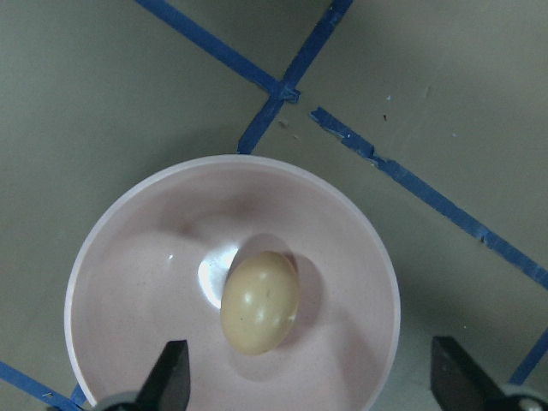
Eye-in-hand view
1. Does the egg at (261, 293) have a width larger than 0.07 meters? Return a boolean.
False
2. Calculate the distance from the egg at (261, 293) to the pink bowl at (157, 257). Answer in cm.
6.0 centimeters
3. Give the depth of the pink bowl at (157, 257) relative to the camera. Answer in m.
0.212 meters
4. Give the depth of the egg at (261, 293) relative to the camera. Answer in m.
0.202 meters
